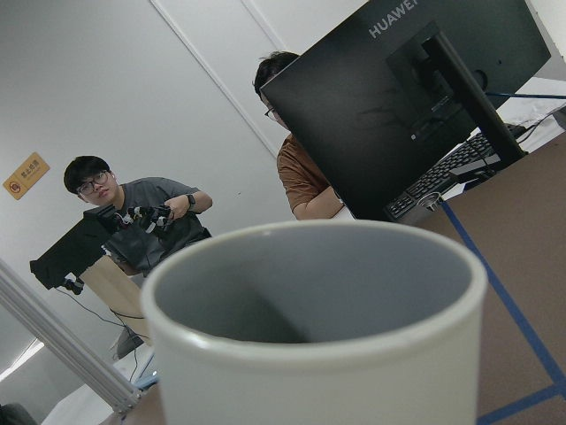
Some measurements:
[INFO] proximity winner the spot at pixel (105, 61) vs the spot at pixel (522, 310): the spot at pixel (522, 310)
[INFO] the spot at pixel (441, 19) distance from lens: 75.3 cm
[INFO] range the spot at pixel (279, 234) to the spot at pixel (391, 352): 6.8 cm
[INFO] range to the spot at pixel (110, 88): 261.6 cm
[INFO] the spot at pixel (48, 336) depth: 86.2 cm
